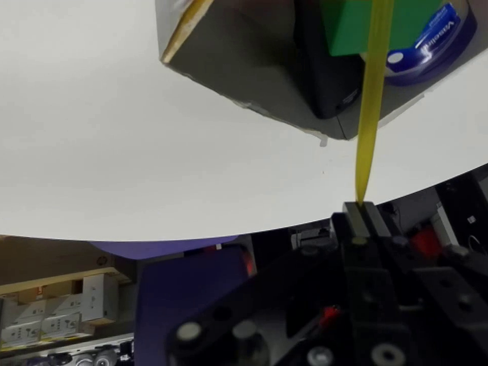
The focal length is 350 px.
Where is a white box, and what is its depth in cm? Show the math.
Location: (100, 283)
Edge pixels: (98, 325), (101, 274)
Size in pixels = sqrt((101 - 98)^2 + (325 - 274)^2) = 51 px
Physical size ≈ 24.6 cm
Depth = focal length * physical size / size in pixels = 350 * 24.6 / 51 = 168.8 cm
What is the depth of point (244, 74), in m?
0.244
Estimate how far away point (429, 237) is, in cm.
351.0
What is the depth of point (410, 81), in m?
0.260
